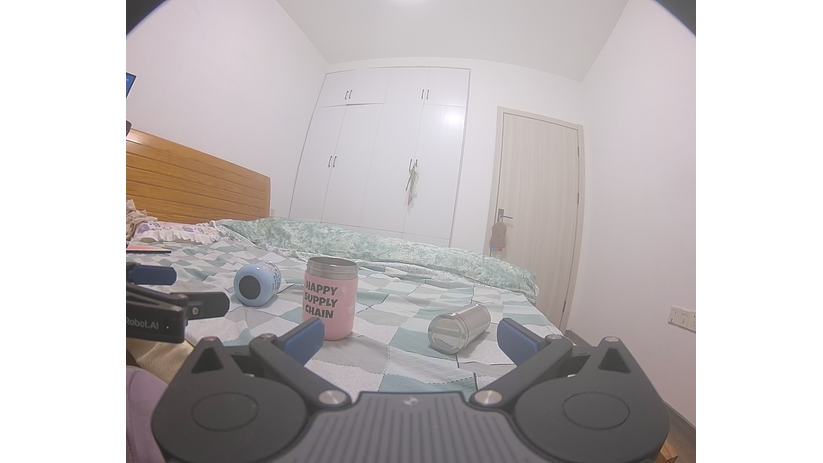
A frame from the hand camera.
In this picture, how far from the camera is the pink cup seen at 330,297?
0.35 m.
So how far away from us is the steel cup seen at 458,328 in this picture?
0.37 m.
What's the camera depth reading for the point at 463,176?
2.34 m.
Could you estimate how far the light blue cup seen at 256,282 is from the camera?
0.42 m.
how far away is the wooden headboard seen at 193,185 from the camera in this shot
1.34 m.
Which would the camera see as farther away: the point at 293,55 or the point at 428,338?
The point at 293,55.
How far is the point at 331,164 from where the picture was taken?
2.59 m.
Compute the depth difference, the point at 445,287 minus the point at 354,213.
-1.48 m.
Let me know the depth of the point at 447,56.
2.35 m.
